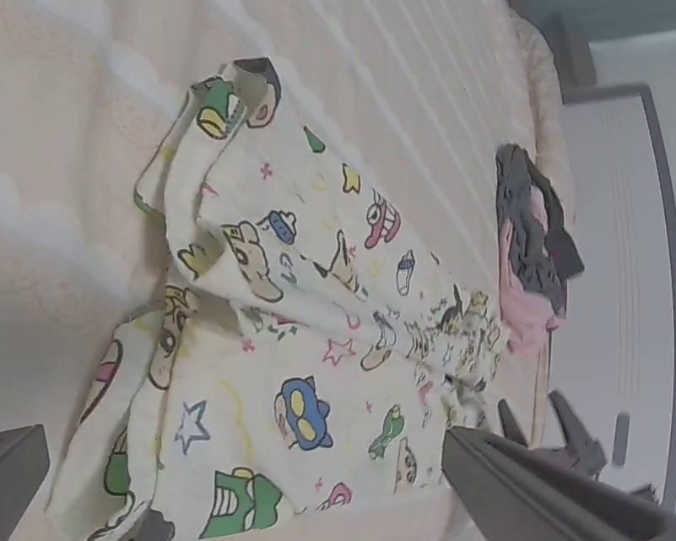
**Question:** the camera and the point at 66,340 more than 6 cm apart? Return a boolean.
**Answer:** True

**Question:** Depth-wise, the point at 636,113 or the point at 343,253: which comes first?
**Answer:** The point at 343,253

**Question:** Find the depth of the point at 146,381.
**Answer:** 14.2 cm

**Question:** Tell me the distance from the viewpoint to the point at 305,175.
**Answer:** 22.7 cm

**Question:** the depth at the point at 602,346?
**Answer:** 137.4 cm

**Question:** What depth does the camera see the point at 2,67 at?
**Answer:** 10.5 cm

